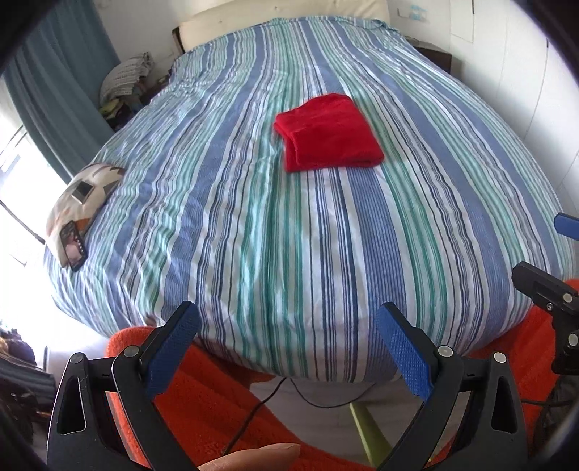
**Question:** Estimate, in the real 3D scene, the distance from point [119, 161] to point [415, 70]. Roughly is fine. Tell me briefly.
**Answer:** From point [119, 161] to point [415, 70] it is 1.22 m.

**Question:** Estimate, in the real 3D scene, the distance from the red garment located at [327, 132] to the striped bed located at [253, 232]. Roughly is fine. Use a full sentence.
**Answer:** From the red garment located at [327, 132] to the striped bed located at [253, 232] it is 0.23 m.

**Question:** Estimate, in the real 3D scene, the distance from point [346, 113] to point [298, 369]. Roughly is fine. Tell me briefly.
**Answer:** From point [346, 113] to point [298, 369] it is 0.49 m.

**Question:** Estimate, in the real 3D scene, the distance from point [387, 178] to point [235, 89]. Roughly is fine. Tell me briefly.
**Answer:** From point [387, 178] to point [235, 89] it is 0.73 m.

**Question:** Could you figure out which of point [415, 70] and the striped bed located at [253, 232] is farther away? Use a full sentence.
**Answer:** Of point [415, 70] and the striped bed located at [253, 232], the one farther from the camera is point [415, 70].

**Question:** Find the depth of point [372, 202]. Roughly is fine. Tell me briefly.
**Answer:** In camera coordinates, point [372, 202] has a depth of 0.32 m.

